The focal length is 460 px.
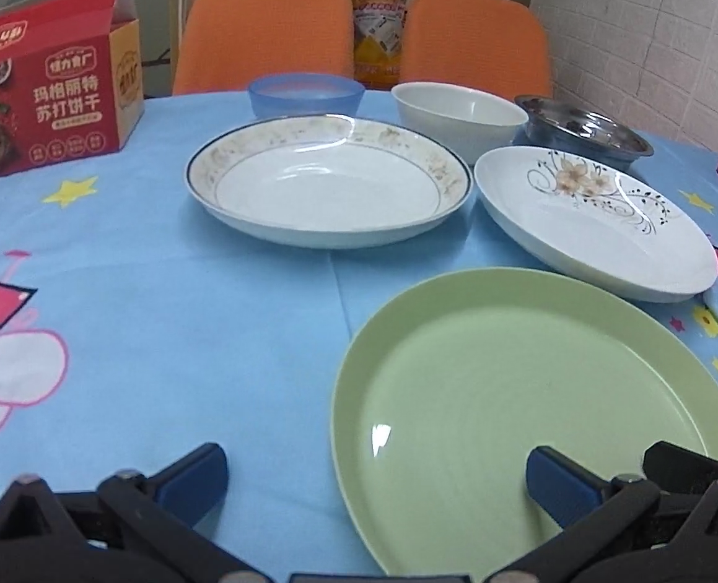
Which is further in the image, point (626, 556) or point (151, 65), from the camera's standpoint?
point (151, 65)

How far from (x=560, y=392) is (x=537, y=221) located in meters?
0.152

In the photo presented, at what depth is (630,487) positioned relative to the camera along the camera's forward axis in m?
0.082

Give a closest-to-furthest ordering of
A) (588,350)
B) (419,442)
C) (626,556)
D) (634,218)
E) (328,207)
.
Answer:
(626,556) → (419,442) → (588,350) → (328,207) → (634,218)

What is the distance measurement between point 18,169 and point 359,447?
15.67 inches

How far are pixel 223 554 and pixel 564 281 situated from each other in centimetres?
20.1

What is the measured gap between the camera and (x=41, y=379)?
16.6 cm

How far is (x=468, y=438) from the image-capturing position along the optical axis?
0.163 metres

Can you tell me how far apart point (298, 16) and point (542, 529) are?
936mm

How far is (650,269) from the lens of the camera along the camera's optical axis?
0.271m

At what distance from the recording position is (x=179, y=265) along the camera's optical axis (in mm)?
234

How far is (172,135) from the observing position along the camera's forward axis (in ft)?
1.253

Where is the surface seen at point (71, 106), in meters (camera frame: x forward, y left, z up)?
(0.315, 0.244, 0.163)

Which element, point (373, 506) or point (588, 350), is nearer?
point (373, 506)

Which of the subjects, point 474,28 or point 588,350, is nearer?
point 588,350

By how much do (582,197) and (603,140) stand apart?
13.4cm

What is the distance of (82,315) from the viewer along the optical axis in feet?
0.651

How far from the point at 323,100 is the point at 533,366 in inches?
10.16

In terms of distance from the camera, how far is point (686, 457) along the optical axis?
0.129 m

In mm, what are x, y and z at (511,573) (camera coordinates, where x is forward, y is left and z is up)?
(58, -23, -42)

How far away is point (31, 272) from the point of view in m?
0.223

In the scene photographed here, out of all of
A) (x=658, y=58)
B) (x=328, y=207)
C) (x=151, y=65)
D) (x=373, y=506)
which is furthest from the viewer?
(x=151, y=65)

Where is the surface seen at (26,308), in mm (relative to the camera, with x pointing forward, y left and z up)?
(199, 177, -4)
